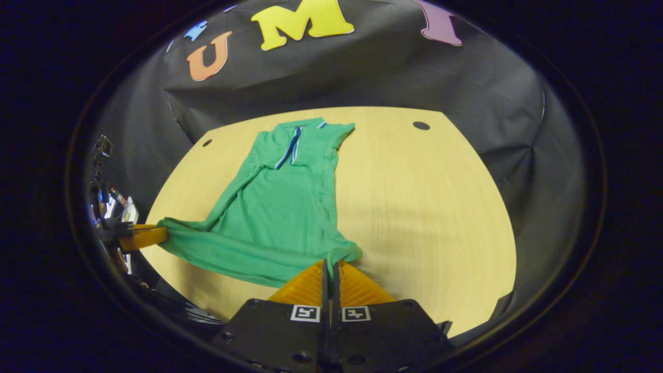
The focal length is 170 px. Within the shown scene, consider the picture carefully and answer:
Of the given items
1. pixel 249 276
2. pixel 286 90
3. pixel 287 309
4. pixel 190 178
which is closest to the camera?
pixel 287 309

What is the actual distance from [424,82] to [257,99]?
0.674 meters

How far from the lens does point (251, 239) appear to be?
0.822 ft

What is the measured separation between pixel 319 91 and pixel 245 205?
0.528 meters

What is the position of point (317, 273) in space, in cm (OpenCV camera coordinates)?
(-1.2, 7.3, 11.4)

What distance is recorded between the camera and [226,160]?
16.88 inches

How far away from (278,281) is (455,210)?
328 millimetres

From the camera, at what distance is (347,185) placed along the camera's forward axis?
0.316 m

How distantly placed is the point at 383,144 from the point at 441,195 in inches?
7.79

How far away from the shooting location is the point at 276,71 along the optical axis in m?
0.444

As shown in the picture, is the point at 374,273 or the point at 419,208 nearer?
the point at 374,273

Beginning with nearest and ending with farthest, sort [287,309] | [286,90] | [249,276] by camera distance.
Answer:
[287,309]
[249,276]
[286,90]

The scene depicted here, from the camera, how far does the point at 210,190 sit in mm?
356

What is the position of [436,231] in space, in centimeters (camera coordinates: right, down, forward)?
(17.4, 7.8, 23.1)

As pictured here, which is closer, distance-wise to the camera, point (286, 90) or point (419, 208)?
point (419, 208)

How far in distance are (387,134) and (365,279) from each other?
415mm

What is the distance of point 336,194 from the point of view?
1.003 ft

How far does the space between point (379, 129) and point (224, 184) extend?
45.5 centimetres

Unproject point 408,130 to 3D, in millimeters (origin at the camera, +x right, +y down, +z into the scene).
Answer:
(220, -200, 419)

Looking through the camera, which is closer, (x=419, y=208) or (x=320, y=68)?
(x=419, y=208)

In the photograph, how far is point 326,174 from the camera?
0.332 m

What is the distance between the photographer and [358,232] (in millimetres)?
253

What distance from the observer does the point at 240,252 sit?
219mm
